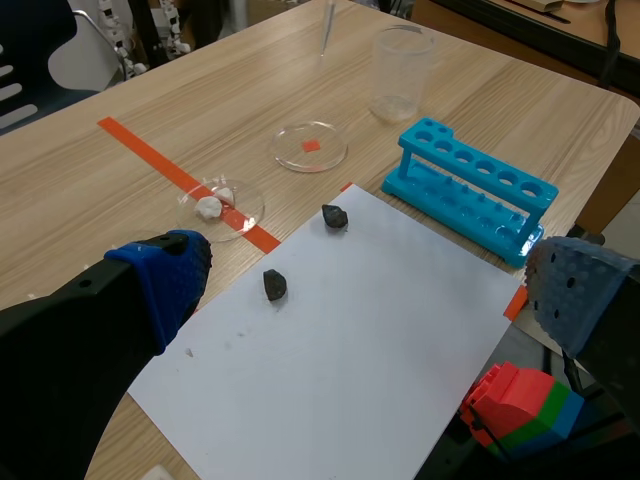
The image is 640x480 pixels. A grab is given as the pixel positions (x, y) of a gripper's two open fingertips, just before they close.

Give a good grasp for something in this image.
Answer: [[191, 197], [229, 227]]

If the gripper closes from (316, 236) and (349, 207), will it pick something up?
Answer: Yes

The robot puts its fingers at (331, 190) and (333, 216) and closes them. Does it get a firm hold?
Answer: No

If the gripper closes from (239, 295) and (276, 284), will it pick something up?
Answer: No

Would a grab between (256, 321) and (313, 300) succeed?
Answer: No

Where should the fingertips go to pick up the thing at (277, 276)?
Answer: [[253, 292], [297, 282]]

